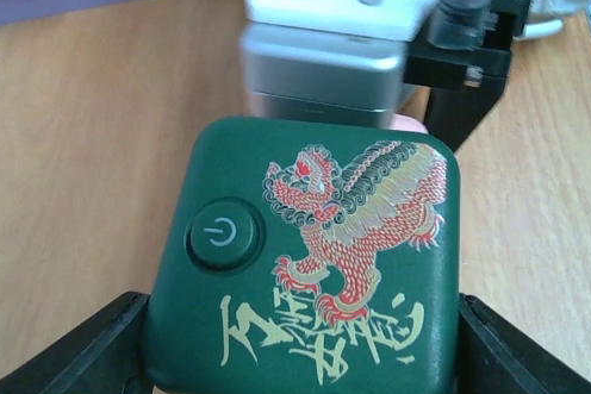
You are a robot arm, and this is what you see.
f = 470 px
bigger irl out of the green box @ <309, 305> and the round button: the green box
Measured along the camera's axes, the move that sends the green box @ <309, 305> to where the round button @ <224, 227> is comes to 0.6 inches left, 0.5 inches up and 0.2 inches forward.
